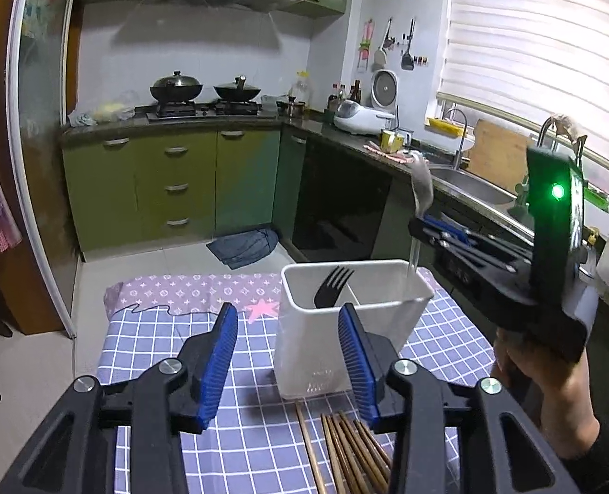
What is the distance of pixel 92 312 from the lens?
3.780 feet

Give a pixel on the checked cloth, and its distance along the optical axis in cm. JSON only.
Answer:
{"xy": [251, 452], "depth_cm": 24.7}

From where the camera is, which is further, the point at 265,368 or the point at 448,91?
the point at 448,91

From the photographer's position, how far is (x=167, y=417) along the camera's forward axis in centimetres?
5.9

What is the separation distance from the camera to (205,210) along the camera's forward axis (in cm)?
170.7

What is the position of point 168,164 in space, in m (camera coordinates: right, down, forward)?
(-0.731, -0.445, 1.424)

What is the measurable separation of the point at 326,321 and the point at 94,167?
5.019 ft

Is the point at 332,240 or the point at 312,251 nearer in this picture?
the point at 332,240

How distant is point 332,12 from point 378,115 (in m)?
0.961

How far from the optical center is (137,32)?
1.282 meters

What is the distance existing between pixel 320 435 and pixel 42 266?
112.7cm

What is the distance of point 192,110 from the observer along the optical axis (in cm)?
150.6

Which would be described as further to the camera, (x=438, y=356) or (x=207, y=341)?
(x=438, y=356)

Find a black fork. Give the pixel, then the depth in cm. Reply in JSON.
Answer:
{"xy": [330, 287], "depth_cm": 29.6}

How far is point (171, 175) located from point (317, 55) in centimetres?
144.3

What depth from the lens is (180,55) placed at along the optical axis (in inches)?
60.31

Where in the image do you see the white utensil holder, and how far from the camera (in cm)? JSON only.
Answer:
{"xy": [313, 344], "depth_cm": 25.1}

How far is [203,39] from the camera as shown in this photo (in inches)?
61.15

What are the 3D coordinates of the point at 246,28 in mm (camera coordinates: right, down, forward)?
(-390, -1562, 1655)

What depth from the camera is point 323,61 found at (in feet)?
6.198
